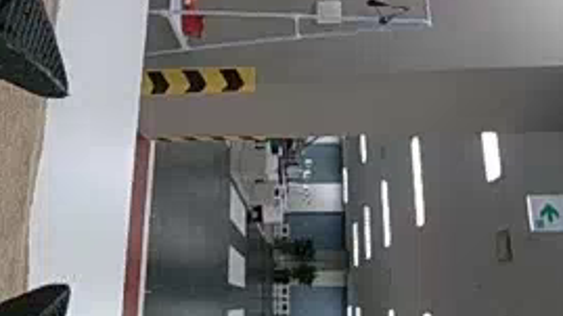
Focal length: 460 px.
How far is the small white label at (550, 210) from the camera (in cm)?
278.6
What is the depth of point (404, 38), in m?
2.145
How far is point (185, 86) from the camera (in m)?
2.294
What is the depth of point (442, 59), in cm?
209.8
